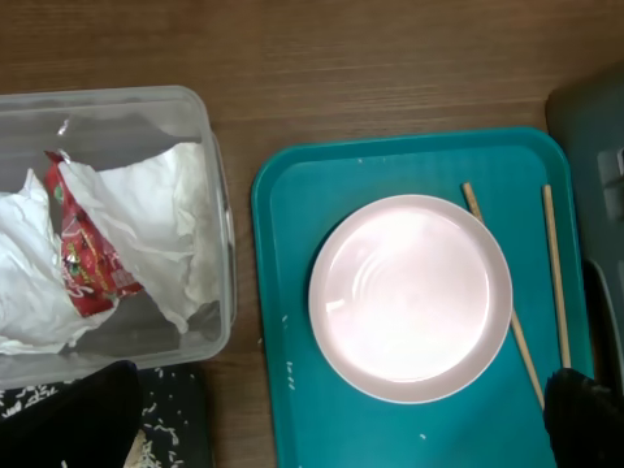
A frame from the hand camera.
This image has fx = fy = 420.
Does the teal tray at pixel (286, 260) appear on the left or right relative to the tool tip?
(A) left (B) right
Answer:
(A) left
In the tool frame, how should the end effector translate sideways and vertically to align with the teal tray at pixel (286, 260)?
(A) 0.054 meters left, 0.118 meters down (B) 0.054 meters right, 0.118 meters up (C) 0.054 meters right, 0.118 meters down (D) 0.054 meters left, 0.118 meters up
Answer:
(A) 0.054 meters left, 0.118 meters down
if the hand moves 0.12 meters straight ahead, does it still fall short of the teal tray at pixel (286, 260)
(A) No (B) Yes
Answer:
(B) Yes
